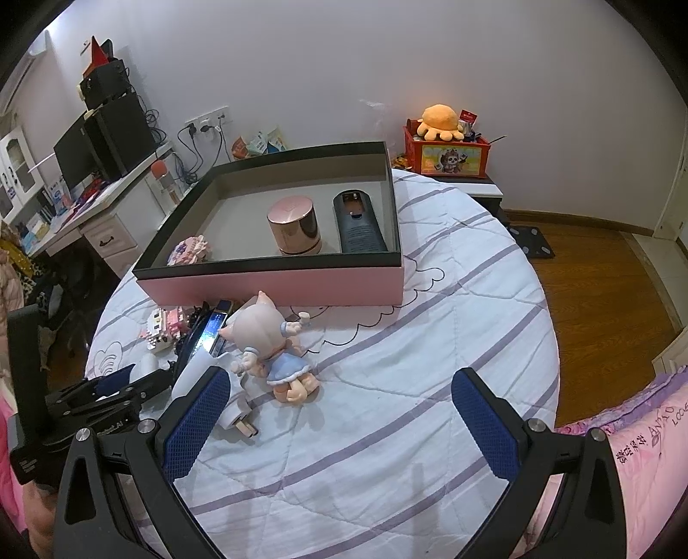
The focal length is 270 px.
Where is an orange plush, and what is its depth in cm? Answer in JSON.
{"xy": [439, 120], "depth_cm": 79.4}
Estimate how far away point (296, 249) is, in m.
0.259
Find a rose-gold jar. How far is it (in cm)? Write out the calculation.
Location: (295, 230)
Edges: (271, 231), (316, 221)
Apparent size = √((316 − 271)² + (231 − 221)²) = 46 px
Physical size ≈ 4.4 cm
Depth = focal length × physical size / apparent size = 270 × 4.4 / 46 = 25.8 cm
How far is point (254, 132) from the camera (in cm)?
102.2
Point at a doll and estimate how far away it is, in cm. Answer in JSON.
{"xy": [271, 344], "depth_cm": 17.5}
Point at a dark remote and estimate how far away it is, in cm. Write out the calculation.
Location: (357, 224)
Edges: (337, 226), (376, 219)
Apparent size = √((376 − 337)² + (226 − 219)²) = 40 px
Physical size ≈ 4.3 cm
Depth = focal length × physical size / apparent size = 270 × 4.3 / 40 = 29.0 cm
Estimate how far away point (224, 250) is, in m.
0.308
